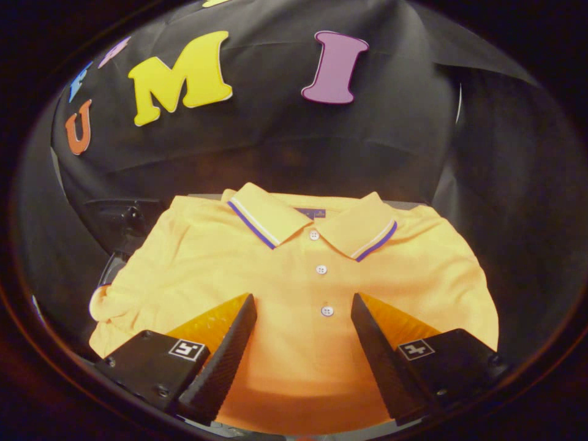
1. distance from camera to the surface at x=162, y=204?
29.4 cm
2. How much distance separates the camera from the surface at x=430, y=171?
47.7 cm
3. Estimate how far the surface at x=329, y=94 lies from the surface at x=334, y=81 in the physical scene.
5.0 cm
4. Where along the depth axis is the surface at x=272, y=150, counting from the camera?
54.9 cm
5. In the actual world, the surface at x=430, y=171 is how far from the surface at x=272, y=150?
48.4 cm
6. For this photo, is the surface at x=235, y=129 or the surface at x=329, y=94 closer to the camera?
the surface at x=329, y=94
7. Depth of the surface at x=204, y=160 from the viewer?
55.7 cm
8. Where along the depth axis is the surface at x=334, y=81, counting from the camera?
37.9 cm
